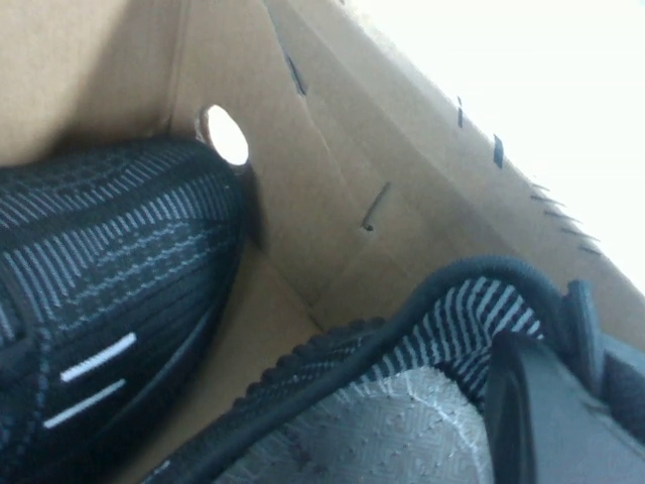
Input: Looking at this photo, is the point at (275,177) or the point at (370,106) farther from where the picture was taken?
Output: point at (275,177)
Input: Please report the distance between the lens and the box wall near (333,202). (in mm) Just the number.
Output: 203
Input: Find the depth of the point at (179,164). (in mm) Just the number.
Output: 205
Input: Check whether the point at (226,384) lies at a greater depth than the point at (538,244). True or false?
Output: True
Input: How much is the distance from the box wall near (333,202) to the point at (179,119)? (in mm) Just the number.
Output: 79
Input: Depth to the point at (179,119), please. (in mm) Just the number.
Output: 242
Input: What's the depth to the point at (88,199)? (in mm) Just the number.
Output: 182
